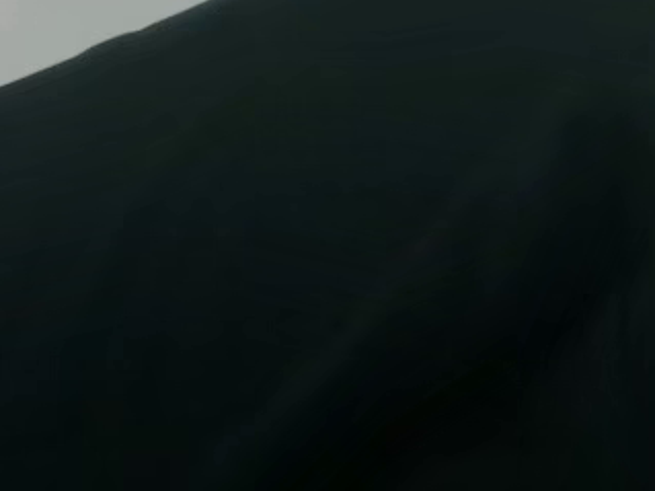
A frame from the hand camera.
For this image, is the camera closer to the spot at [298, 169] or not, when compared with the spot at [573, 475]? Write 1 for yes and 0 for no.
0
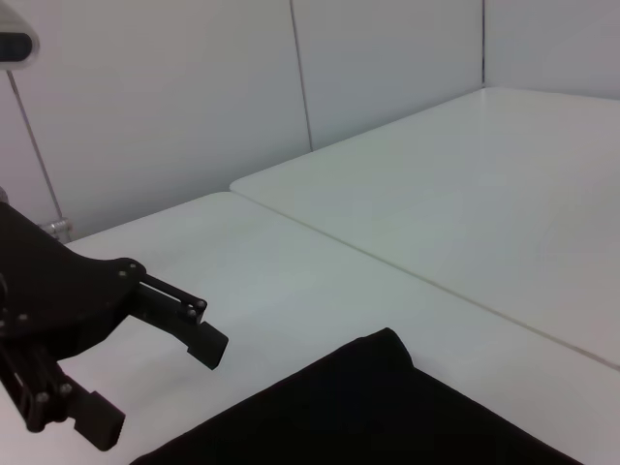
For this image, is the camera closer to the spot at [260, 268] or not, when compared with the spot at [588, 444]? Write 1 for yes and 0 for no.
0
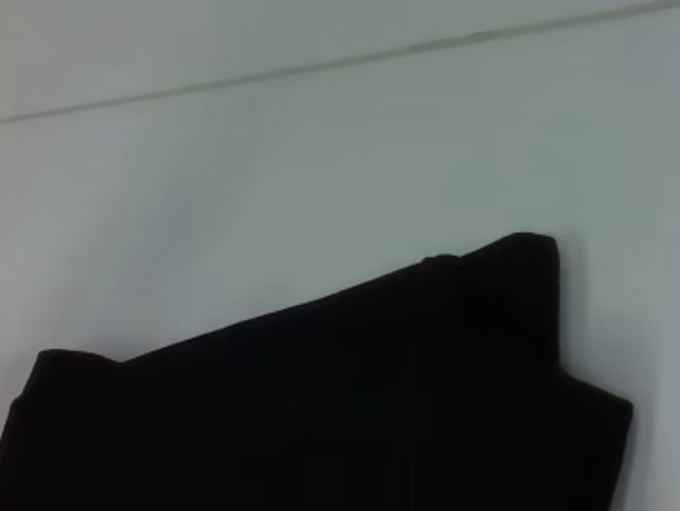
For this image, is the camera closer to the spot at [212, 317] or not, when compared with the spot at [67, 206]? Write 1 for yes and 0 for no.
1
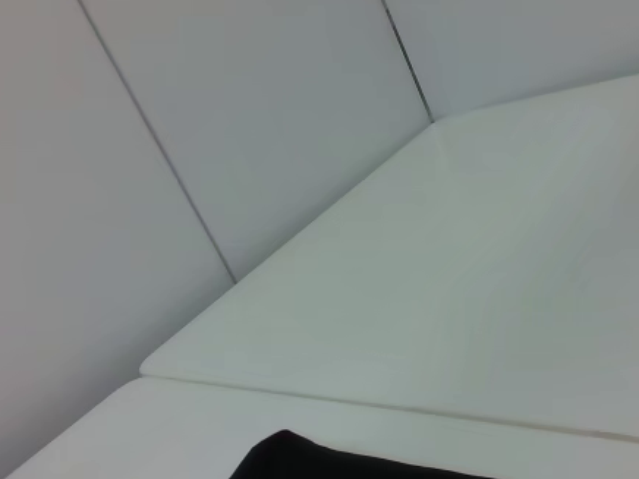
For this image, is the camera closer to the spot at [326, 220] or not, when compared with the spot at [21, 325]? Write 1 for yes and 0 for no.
0
